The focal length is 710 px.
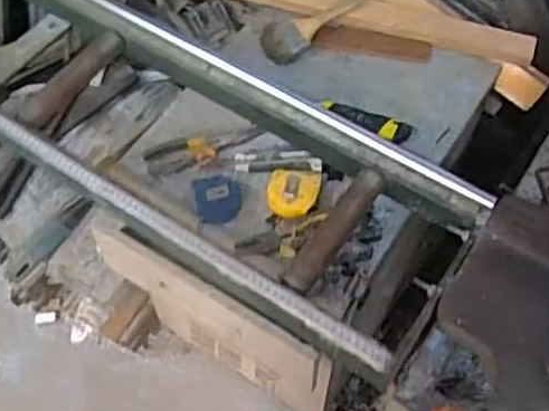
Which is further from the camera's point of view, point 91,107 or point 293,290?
point 91,107

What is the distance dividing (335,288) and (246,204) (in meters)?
0.18

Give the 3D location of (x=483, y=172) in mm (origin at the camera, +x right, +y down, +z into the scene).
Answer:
(385, -61, 1306)

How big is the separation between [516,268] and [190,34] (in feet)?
2.94

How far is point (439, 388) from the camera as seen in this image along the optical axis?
2.797ft

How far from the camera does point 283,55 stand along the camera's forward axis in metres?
1.11

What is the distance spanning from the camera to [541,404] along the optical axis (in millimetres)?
766

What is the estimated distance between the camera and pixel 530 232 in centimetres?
81.9

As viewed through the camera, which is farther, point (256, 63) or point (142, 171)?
point (256, 63)

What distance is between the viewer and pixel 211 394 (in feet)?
4.93

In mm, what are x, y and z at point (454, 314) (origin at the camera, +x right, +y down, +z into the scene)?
(209, 127, 827)

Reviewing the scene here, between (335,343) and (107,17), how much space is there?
1.983 ft

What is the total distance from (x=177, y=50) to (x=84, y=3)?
0.595 ft

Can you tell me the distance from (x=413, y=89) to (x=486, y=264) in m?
0.38

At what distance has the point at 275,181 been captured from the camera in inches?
38.69

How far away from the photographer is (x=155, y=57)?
3.456ft

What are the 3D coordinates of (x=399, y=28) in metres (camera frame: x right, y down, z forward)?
(0.207, -0.292, 1.164)

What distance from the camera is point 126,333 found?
1.45m

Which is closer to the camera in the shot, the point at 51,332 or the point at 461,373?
the point at 461,373

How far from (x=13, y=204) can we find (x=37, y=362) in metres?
0.35

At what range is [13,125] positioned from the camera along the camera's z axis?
935 mm

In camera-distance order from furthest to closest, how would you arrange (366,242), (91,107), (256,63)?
(91,107)
(256,63)
(366,242)

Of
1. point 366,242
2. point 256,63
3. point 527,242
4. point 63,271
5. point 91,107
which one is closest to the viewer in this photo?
point 527,242
